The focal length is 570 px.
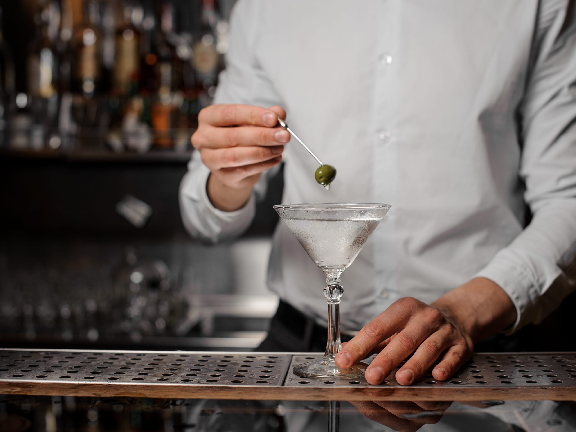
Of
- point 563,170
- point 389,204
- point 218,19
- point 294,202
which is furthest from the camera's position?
point 218,19

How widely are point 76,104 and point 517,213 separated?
187cm

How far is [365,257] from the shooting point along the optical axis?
1.35m

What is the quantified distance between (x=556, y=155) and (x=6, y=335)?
220 cm

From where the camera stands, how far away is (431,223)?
1307mm

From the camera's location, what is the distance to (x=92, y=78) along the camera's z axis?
254 cm

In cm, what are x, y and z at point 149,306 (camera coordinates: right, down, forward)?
(-60, 39, 243)

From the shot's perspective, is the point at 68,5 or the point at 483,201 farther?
the point at 68,5

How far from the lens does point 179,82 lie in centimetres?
261

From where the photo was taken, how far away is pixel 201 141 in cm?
115

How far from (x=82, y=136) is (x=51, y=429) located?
6.03 feet

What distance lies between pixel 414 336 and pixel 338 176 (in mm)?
583

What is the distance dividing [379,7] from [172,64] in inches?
58.0

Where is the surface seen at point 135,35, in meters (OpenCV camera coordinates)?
(-0.71, -0.84, 2.64)

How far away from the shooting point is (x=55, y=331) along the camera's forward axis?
2.41m

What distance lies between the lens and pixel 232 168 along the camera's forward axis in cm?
117

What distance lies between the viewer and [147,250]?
111 inches

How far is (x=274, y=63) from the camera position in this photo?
1.45m

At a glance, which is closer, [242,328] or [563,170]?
[563,170]

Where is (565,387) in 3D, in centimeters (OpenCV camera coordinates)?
(40, 25, 81)

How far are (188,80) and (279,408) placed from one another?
211cm

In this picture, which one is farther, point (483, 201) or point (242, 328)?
point (242, 328)

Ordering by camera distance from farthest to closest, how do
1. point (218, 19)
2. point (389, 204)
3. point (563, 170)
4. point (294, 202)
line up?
point (218, 19), point (294, 202), point (563, 170), point (389, 204)
